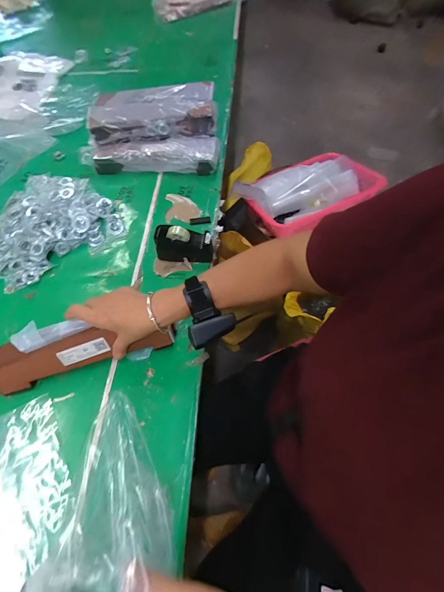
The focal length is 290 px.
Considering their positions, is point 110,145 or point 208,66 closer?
point 110,145

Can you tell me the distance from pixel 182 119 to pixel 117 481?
2.341 feet

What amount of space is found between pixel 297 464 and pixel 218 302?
0.228 metres

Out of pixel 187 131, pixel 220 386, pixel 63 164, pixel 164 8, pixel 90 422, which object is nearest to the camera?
pixel 90 422

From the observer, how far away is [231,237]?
2.702ft

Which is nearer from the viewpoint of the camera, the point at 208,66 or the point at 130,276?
the point at 130,276

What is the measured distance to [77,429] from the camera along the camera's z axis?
0.465 metres

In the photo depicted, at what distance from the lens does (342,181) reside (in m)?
0.824

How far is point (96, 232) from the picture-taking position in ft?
2.088

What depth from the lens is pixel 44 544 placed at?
0.394m

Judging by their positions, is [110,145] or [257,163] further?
[257,163]

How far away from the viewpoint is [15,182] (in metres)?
0.740

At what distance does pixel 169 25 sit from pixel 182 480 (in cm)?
137.3

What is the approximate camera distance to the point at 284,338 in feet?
3.561

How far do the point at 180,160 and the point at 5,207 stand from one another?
1.386 ft

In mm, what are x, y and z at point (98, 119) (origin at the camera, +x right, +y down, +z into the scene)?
(-296, -424, 698)

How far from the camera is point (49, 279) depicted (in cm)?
59.5

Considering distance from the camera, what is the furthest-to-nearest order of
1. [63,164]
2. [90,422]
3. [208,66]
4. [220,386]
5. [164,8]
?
[164,8] > [208,66] > [63,164] > [220,386] > [90,422]

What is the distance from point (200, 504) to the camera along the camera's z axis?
95.1cm

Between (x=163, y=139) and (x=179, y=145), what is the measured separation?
53 mm

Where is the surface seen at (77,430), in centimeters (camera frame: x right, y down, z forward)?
(-23.1, 21.5, 46.4)

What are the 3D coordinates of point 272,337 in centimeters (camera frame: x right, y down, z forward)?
(19.8, 16.4, 114.2)

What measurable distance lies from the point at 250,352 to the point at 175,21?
4.044 ft
